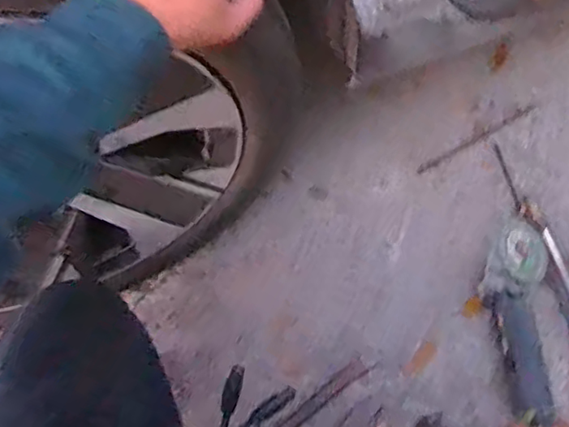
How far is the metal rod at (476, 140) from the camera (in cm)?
107.4
